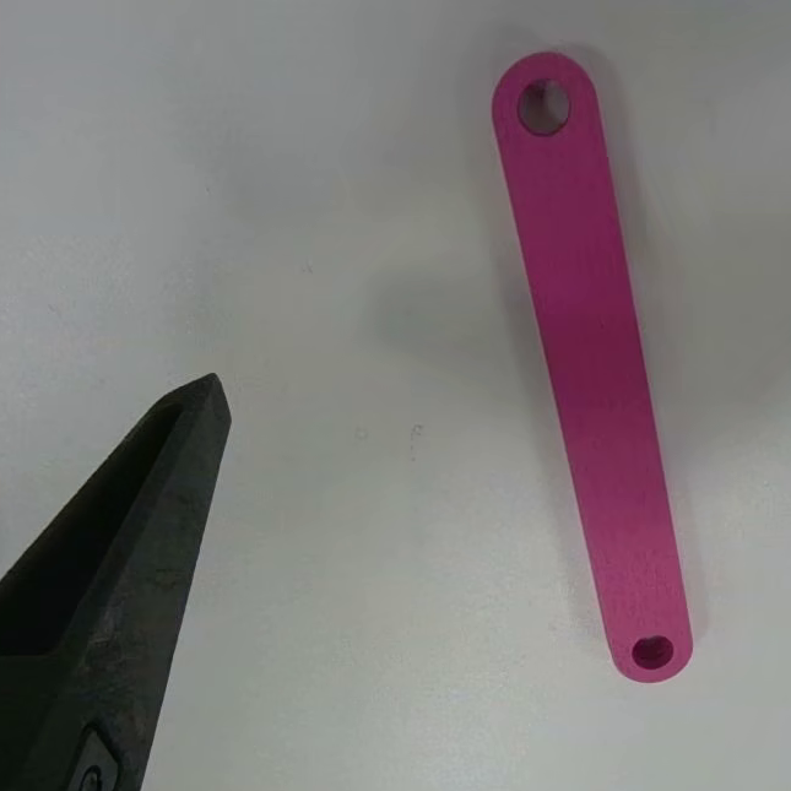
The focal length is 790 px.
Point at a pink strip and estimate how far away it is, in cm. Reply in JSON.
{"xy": [557, 163], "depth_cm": 13.6}
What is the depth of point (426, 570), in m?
0.172
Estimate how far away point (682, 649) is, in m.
0.172
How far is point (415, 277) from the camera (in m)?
0.148
